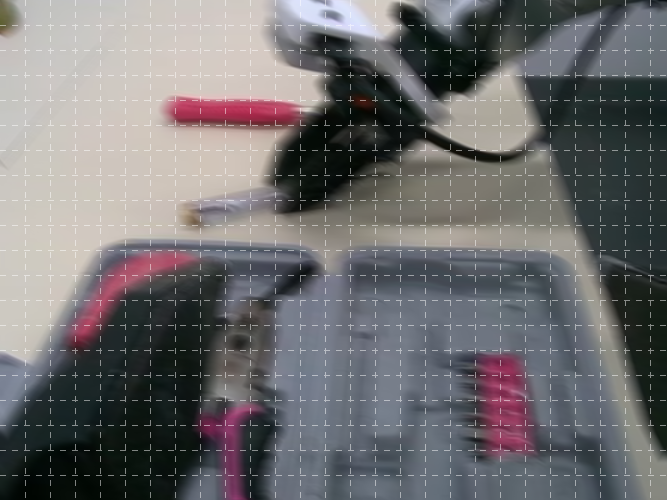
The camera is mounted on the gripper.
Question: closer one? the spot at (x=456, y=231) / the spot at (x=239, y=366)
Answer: the spot at (x=239, y=366)

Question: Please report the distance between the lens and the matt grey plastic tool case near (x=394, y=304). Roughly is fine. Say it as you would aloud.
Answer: two hundred seventy-one millimetres

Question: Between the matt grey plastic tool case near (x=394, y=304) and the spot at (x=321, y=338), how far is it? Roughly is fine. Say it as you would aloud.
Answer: forty-seven millimetres

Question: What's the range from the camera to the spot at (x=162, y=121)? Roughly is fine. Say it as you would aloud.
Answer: four hundred twenty-five millimetres

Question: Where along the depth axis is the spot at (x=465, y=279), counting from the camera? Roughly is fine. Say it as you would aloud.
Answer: two hundred seventy-two millimetres

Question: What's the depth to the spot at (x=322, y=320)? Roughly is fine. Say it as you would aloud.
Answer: two hundred fifty millimetres

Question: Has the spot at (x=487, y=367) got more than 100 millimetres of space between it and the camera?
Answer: yep

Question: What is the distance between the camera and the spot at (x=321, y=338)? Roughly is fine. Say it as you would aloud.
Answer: two hundred forty-three millimetres

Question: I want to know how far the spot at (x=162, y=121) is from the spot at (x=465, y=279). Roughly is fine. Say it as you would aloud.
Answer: two hundred seventy-six millimetres

